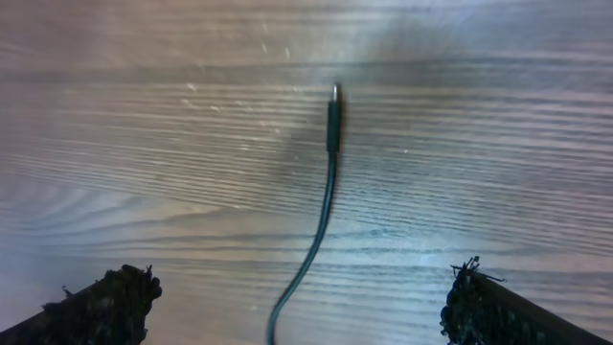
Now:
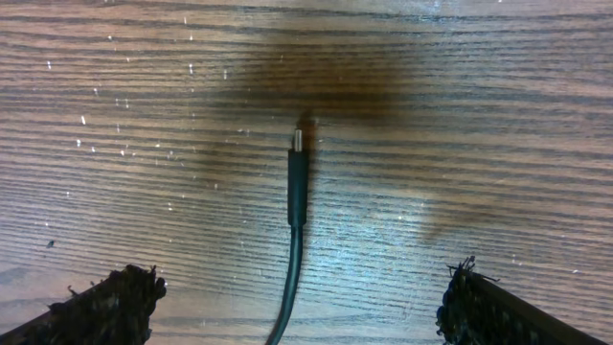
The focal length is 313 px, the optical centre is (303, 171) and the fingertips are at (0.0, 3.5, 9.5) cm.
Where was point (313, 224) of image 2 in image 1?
[344, 157]
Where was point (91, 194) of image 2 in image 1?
[190, 139]
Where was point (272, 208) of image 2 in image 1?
[316, 146]
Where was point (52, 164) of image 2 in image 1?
[167, 118]
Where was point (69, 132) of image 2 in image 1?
[181, 96]
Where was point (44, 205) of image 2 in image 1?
[159, 149]
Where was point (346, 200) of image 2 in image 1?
[367, 139]
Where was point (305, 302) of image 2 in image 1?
[337, 219]
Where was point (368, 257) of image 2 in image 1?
[383, 182]
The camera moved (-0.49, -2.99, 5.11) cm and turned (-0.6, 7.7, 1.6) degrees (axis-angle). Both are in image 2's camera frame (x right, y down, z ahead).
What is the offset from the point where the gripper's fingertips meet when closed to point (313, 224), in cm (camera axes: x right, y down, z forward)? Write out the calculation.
Match in image 1: (344, 157)
Lens distortion: small
Corrected for the turn = (344, 157) rotated by (0.6, -7.7, -1.6) degrees = (301, 153)
Parallax in y = 153 - 224 = -71 px
Pixels from centre = 153 - 171 = -18 px
Depth = (focal length * move down - pixels from centre * move ahead) / parallax = (313 * (-2.99) - (-18) * 5.11) / (-71) = (-935.87 - (-91.98)) / (-71) = -843.89 / (-71) = 11.9 cm
Right of the camera = (x - centre x) * depth / focal length = (313 - 303) * 11.9 / 313 = 0.4 cm
Down from the camera = (y - centre y) * depth / focal length = (224 - 171) * 11.9 / 313 = 2.0 cm
From the fingertips = (right, down, depth) - fingertips = (0.4, 2.0, 11.9) - (0.0, 3.5, 9.5) = (0.4, -1.5, 2.4) cm
Would the fingertips close on that exact spot? no
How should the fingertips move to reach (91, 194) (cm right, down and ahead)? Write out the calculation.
Match in image 1: (190, 139)
Lens distortion: small
Corrected for the turn = (190, 139) rotated by (0.6, -7.7, -1.6) degrees = (139, 138)
Parallax in y = 138 - 194 = -56 px
Pixels from centre = 138 - 171 = -33 px
Depth = (focal length * move down - pixels from centre * move ahead) / parallax = (313 * (-2.99) - (-33) * 5.11) / (-56) = (-935.87 - (-168.63)) / (-56) = -767.24 / (-56) = 13.7 cm
Right of the camera = (x - centre x) * depth / focal length = (91 - 303) * 13.7 / 313 = -9.3 cm
Down from the camera = (y - centre y) * depth / focal length = (194 - 171) * 13.7 / 313 = 1.0 cm
From the fingertips = (right, down, depth) - fingertips = (-9.3, 1.0, 13.7) - (0.0, 3.5, 9.5) = (-9.3, -2.5, 4.2) cm
Would the fingertips close on that exact spot? no
